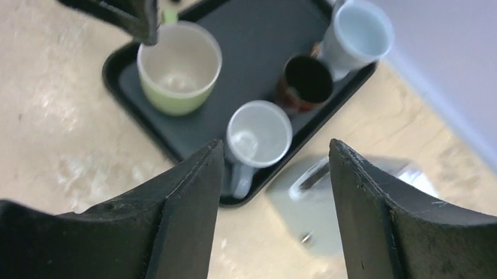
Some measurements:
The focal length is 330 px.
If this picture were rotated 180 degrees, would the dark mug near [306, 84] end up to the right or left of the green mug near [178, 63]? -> left
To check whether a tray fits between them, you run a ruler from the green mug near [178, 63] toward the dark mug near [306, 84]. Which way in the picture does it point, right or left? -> right
